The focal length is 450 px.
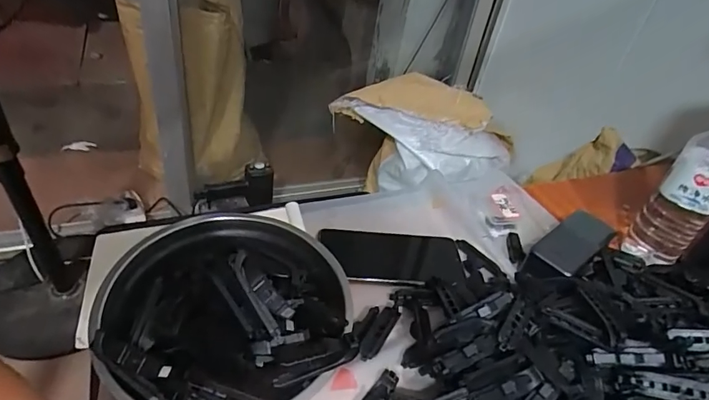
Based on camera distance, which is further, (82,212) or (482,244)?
(82,212)

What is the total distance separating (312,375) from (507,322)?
186mm

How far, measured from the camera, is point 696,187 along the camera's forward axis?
0.499 meters

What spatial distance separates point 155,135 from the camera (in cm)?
130.3

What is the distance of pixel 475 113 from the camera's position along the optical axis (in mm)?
1149

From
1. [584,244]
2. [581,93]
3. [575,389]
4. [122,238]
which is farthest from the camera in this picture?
[581,93]

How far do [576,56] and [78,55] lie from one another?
2.037m

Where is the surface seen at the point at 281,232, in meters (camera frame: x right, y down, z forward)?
(-0.073, 0.033, 0.454)

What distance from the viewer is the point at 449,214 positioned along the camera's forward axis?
0.603 metres

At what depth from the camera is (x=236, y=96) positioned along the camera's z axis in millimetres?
1351

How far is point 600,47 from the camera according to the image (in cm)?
98.5

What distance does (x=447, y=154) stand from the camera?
116.5 centimetres

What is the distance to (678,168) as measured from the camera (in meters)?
0.511

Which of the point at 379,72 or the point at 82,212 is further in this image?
the point at 379,72

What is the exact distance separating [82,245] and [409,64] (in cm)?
105.0

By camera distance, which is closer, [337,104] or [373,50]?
[337,104]

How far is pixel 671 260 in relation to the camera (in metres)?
0.553

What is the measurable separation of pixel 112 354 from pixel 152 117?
1.068 m

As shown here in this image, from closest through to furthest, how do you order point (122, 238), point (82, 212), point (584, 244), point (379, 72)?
1. point (122, 238)
2. point (584, 244)
3. point (82, 212)
4. point (379, 72)

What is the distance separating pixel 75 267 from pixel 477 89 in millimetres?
1158

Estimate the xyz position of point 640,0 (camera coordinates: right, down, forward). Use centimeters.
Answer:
(54.2, -37.8, 85.3)

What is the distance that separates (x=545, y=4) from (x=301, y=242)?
1.035 metres

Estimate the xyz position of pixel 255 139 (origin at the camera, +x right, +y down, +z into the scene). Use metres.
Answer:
(-0.303, -0.185, 1.381)
